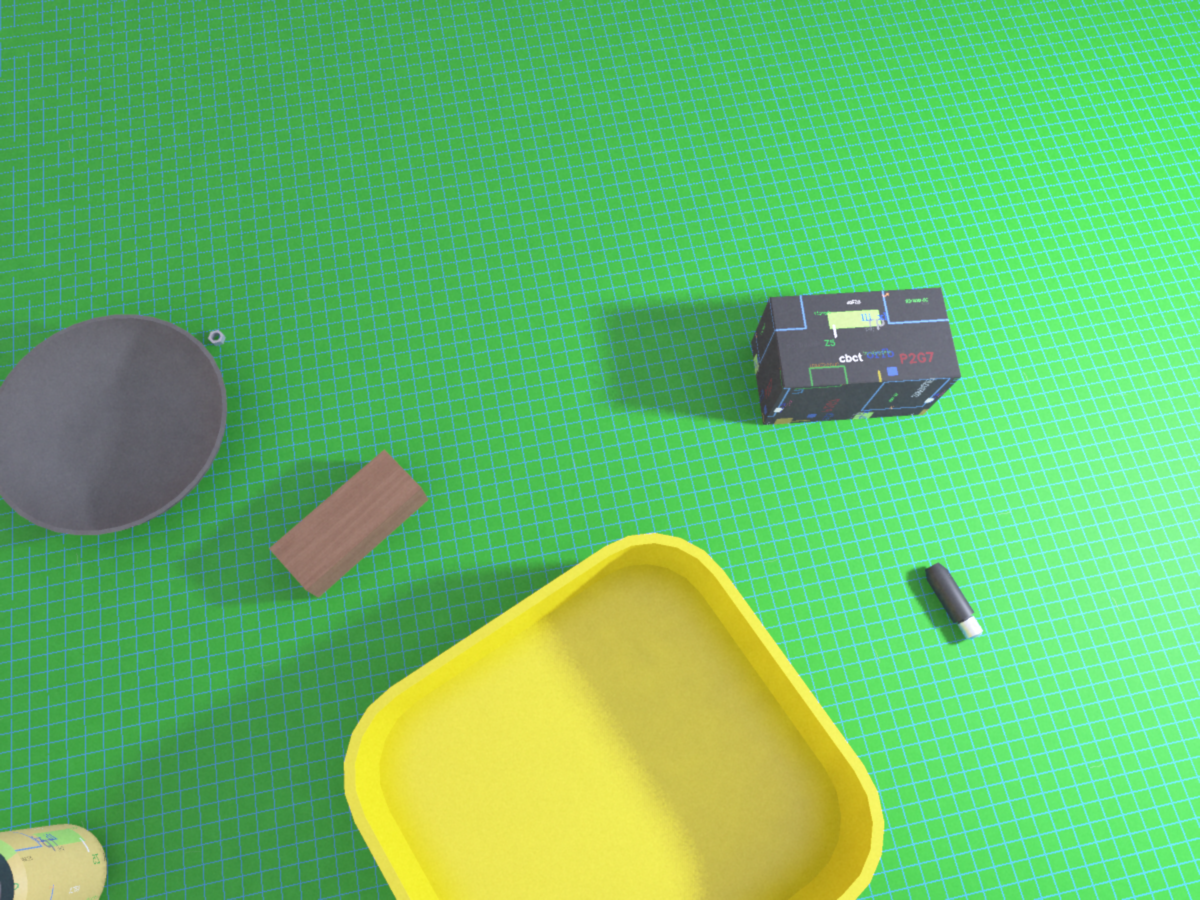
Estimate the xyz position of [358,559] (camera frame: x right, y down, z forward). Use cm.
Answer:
(-16.4, 7.4, 59.9)

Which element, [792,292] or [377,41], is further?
[377,41]

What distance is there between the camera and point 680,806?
1.818ft

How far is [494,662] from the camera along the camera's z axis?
0.580 m

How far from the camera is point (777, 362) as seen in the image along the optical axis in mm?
588

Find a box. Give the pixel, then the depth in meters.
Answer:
[853,355], 0.584 meters

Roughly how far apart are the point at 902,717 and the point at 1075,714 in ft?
0.376

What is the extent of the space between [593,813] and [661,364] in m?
0.312

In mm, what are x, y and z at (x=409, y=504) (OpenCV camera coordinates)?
(-128, 37, 596)

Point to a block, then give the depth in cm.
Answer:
(349,524), 58.2 cm

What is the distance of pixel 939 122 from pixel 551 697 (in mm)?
556

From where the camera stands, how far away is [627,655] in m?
0.584

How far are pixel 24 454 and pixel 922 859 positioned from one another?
0.647 m

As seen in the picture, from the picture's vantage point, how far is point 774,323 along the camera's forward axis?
590 millimetres

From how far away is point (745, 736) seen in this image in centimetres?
56.8

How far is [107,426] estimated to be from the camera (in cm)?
62.7

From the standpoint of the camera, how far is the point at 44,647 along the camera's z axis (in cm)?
58.0

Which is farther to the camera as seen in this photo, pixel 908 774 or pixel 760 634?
pixel 908 774

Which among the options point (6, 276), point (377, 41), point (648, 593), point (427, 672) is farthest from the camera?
point (377, 41)
